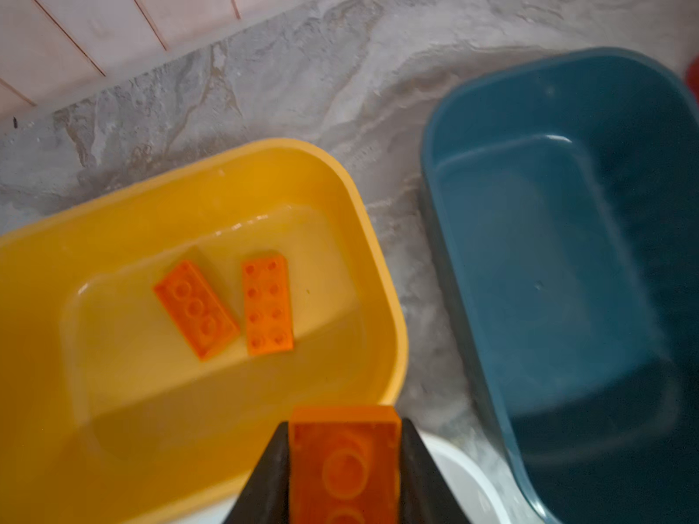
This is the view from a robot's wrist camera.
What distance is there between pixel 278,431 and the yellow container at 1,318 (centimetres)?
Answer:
~21.6 centimeters
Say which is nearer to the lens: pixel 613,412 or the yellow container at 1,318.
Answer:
the yellow container at 1,318
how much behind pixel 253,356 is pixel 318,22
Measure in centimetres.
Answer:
~6.1 centimeters
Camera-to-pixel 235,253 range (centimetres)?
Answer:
~22.3 centimeters
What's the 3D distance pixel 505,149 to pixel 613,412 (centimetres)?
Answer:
~19.2 centimeters
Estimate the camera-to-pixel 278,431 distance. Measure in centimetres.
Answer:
~8.6 centimeters
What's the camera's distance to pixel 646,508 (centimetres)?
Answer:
~15.4 centimeters
